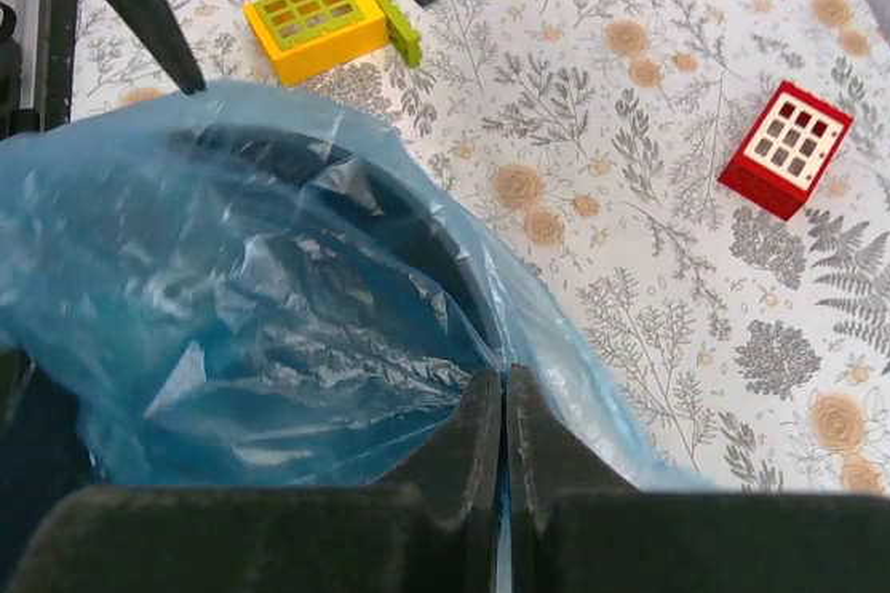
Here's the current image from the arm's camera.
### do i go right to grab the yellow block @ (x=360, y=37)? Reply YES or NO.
NO.

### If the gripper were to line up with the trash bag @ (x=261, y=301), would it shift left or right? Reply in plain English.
The trash bag @ (x=261, y=301)? left.

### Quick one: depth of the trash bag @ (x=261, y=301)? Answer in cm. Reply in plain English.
Roughly 17.3 centimetres from the viewpoint.

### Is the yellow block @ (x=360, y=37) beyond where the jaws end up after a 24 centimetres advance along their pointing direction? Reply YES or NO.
YES.

